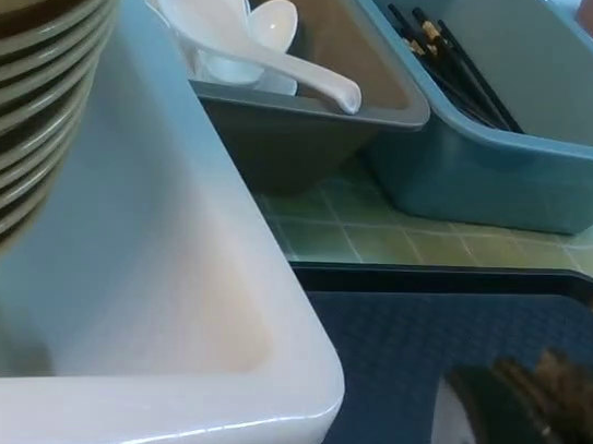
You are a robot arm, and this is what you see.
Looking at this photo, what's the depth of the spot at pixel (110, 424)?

0.240 metres.

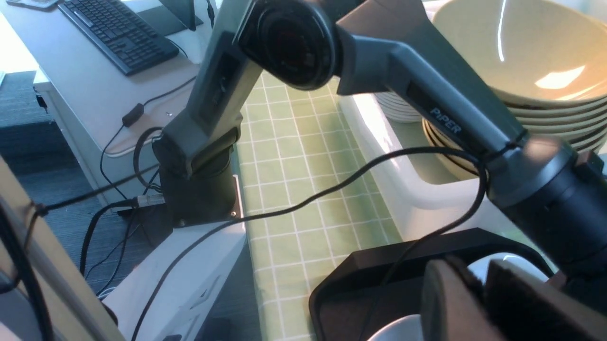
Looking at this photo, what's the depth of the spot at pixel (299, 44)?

0.313 metres.

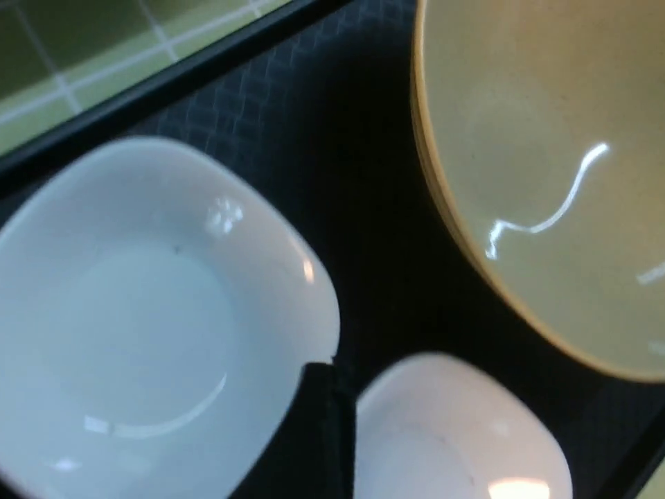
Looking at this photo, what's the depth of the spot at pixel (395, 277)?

0.299 metres.

